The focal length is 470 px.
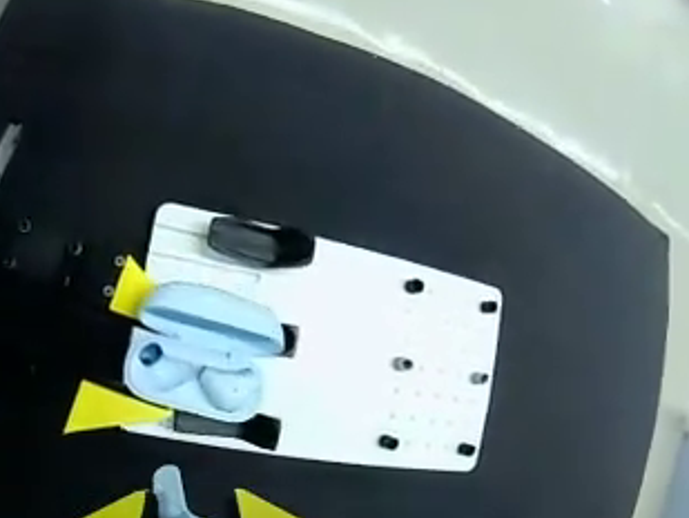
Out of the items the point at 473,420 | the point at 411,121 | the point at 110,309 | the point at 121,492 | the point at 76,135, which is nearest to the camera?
the point at 110,309

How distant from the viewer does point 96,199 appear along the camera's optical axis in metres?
0.287

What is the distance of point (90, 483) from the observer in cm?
25.0

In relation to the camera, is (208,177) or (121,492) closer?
(121,492)

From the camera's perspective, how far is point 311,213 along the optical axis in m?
0.349

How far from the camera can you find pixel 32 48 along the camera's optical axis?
285mm

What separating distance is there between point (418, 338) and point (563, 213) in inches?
9.56

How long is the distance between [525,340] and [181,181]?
0.328m

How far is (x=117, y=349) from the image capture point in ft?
0.465

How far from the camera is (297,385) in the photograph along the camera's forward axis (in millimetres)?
318

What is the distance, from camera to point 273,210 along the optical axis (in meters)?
0.337

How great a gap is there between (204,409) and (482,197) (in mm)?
348

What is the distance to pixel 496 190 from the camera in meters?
0.434

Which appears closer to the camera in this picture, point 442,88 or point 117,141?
point 117,141

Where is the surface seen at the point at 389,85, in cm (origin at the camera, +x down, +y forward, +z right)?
(-15.4, 40.6, 4.7)

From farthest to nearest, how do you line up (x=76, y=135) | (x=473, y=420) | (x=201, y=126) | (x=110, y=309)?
1. (x=473, y=420)
2. (x=201, y=126)
3. (x=76, y=135)
4. (x=110, y=309)

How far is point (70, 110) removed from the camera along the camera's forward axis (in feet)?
0.950

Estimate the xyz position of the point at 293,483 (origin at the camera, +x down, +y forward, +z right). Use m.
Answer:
(0.158, 0.308, -0.031)

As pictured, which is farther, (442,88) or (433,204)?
(442,88)

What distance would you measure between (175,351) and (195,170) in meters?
0.205

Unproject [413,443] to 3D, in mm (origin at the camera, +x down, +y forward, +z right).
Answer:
(140, 350, 60)

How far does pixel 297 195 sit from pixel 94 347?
226 mm

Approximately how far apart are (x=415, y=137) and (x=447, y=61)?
12.5 cm
